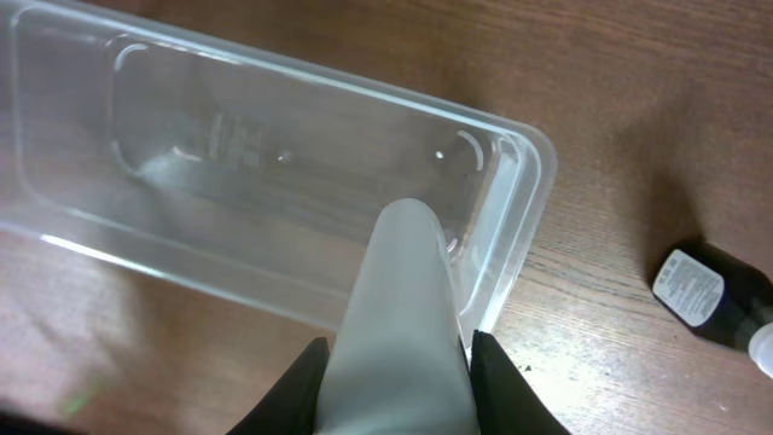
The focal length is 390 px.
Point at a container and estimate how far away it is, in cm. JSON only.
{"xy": [210, 158], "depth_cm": 30.6}
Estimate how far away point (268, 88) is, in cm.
28.4
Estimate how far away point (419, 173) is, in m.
0.288
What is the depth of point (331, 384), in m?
0.075
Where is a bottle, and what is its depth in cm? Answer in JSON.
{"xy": [713, 290], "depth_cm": 22.9}
